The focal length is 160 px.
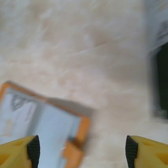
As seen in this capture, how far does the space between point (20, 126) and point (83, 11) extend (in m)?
0.203

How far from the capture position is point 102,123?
0.217 meters

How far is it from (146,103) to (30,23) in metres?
0.225

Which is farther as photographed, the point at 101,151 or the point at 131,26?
the point at 131,26

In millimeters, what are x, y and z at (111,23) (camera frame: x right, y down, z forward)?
(41, -92, 238)

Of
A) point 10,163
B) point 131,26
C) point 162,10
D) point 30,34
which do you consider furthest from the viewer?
point 30,34

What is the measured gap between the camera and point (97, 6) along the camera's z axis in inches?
9.71

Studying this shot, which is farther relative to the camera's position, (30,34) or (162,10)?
(30,34)

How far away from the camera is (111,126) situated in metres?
0.214

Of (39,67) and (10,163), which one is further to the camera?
(39,67)

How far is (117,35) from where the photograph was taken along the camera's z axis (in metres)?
0.233

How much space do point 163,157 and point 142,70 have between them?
0.163 m

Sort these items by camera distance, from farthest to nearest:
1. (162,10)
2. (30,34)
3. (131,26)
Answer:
(30,34)
(131,26)
(162,10)

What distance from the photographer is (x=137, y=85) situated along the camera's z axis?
0.709ft

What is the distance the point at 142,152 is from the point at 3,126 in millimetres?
221

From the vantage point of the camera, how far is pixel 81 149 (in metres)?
0.216

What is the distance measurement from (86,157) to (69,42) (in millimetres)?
171

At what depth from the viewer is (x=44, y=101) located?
0.774ft

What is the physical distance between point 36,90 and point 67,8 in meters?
0.144

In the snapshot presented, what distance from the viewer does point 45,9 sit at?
0.868 ft

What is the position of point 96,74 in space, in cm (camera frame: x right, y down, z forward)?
(1.9, -1.4, 22.9)

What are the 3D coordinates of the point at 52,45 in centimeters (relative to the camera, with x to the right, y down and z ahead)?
(-5.1, -6.2, 25.1)

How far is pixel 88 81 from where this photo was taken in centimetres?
23.0
